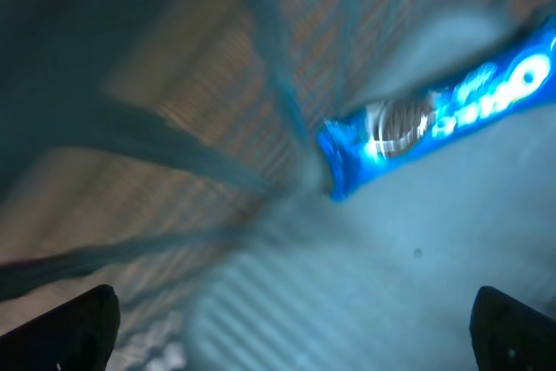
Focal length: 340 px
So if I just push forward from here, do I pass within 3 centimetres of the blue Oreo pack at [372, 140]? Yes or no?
No.
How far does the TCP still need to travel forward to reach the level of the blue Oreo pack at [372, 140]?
15.0 centimetres.
